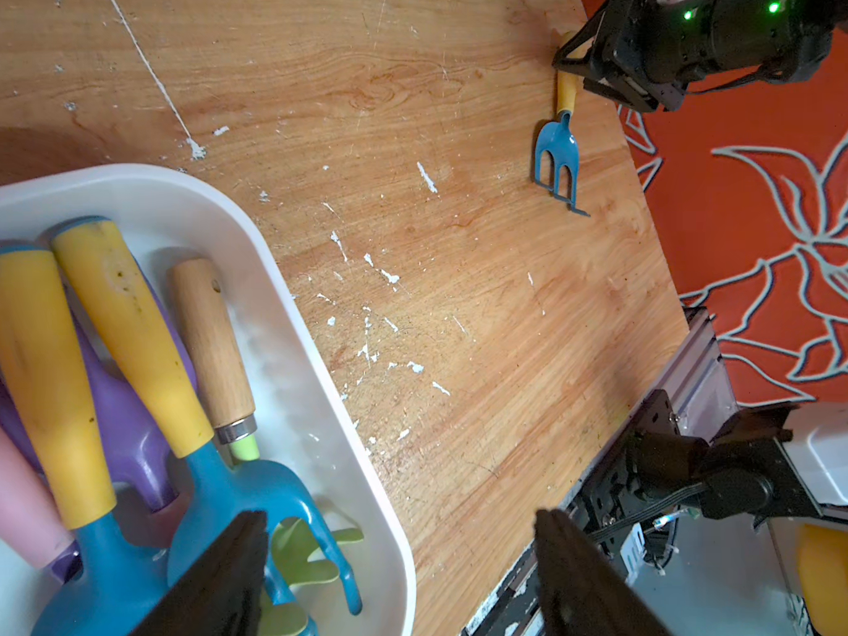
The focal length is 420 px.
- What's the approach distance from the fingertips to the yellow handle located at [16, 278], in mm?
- 75 mm
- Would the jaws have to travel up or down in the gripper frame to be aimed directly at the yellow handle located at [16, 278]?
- up
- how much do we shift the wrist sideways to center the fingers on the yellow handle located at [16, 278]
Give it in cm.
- left 13.8 cm
